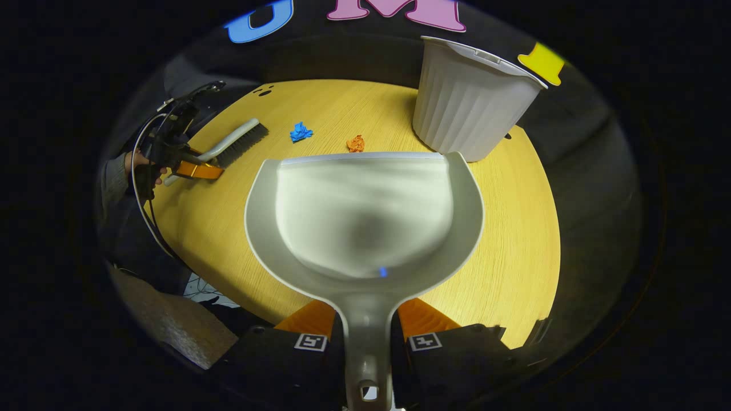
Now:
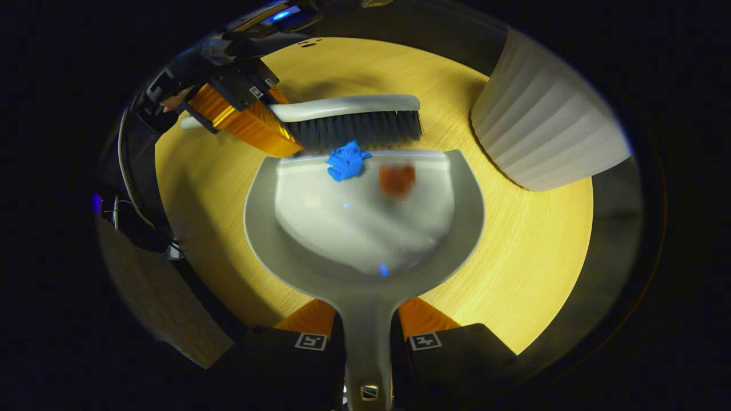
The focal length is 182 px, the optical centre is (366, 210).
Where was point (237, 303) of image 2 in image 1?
[277, 319]
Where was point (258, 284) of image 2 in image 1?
hidden
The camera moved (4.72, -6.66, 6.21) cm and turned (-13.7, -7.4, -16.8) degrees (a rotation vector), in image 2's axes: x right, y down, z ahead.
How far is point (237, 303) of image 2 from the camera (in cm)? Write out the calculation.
Same point in image 1: (277, 319)
Lens distortion: too large to triangulate
Depth ≈ 17.5 cm
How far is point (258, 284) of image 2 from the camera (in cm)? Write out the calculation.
Same point in image 1: hidden, so can't triangulate
Depth ≈ 18.3 cm
